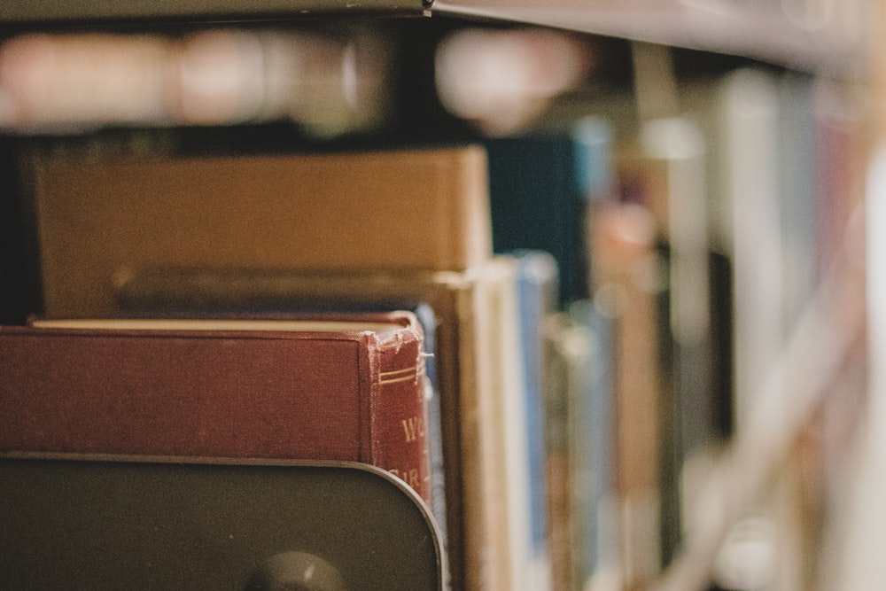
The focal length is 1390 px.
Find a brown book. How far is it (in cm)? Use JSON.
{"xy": [257, 216], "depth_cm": 54.4}
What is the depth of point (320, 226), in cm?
53.6
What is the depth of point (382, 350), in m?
0.436
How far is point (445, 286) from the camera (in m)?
0.507
